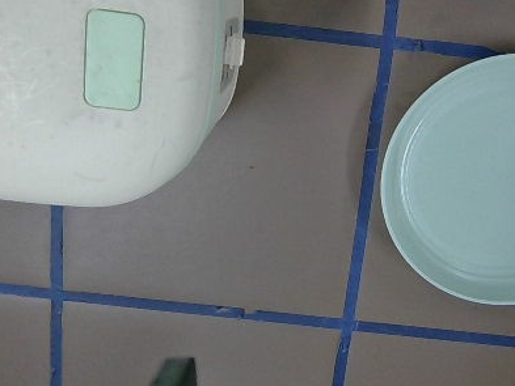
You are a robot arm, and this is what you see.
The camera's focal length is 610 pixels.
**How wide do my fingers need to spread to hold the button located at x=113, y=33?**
25 mm or so.

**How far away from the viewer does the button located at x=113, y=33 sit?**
Estimated at 271 mm.

